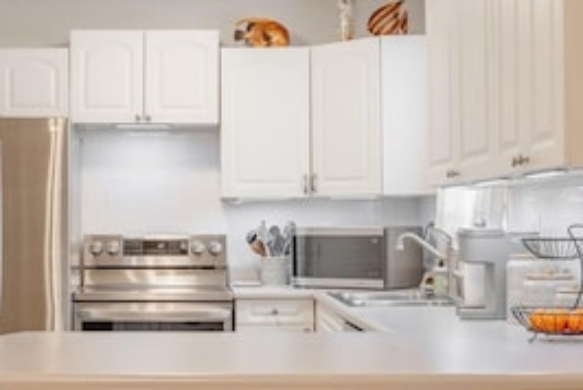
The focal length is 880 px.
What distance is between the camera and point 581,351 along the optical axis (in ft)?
8.37

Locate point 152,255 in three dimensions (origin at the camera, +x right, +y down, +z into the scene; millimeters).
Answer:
(-734, 316, 4580)

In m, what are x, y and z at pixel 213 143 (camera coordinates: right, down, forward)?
(-0.46, -0.30, 5.14)

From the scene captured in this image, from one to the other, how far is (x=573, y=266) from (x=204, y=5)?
2.79 m

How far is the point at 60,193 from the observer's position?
4.24m

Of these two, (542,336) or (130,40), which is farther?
(130,40)

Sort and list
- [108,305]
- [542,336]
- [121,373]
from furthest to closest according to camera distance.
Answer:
[108,305] > [542,336] > [121,373]

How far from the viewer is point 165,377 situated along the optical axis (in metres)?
2.04

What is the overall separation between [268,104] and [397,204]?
1.01 m

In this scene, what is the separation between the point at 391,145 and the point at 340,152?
0.27m

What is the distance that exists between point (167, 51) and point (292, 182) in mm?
976

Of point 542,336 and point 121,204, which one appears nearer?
point 542,336

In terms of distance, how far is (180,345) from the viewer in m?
2.49

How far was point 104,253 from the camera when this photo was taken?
4.54 m

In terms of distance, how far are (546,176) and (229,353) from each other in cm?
133

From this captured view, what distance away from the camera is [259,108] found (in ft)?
15.7

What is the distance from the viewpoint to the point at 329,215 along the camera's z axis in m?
5.17

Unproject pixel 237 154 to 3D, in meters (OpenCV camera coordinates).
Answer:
(-0.30, -0.22, 4.77)

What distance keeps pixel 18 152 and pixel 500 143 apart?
2.39 meters

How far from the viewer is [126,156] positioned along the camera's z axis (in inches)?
200

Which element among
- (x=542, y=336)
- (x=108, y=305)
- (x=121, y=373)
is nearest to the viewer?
(x=121, y=373)

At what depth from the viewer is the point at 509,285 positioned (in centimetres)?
309

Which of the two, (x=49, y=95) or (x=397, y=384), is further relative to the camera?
(x=49, y=95)
